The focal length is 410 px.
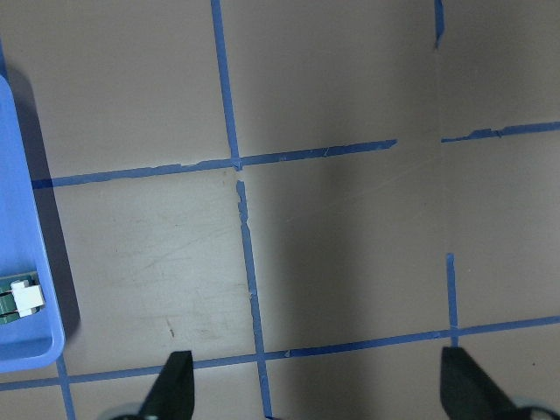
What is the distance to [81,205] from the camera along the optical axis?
1.518ft

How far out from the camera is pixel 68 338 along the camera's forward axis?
48.4cm

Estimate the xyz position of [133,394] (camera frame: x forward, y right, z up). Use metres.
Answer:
(0.497, -0.183, -0.224)

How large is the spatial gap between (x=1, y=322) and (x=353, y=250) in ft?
1.29

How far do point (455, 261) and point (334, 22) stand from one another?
0.31 m

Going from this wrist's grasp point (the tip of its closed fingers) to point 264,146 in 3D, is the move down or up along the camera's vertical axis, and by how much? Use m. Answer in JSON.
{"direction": "up", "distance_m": 0.131}

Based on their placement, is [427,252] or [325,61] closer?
[325,61]

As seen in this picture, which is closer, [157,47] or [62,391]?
[157,47]

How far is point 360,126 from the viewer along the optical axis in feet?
1.52

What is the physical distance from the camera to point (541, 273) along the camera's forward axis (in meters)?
0.50

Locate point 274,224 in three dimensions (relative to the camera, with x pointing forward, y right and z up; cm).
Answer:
(47.5, -0.9, -1.5)

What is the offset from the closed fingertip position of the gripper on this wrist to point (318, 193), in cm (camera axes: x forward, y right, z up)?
(31.2, 3.0, 7.8)

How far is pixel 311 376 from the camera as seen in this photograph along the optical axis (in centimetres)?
50.4

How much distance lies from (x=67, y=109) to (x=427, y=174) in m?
0.41

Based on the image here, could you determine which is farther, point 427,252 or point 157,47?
point 427,252

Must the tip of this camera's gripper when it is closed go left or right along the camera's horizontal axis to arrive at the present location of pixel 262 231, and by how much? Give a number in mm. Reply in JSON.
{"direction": "left", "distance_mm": 35}

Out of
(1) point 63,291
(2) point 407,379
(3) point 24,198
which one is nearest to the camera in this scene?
(3) point 24,198

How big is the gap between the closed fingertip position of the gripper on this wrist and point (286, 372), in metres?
0.37

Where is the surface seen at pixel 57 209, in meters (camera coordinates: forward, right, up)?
(0.462, -0.257, 0.002)

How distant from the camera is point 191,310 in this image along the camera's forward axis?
0.49 m

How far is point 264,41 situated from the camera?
445mm

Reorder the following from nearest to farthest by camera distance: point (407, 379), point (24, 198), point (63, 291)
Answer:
point (24, 198)
point (63, 291)
point (407, 379)

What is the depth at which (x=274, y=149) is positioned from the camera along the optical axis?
0.46m

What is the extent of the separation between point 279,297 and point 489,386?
1.249 ft

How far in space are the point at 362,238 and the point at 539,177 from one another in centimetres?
22.1

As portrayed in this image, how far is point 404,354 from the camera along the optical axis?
504 mm

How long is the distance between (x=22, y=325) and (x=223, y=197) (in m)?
0.28
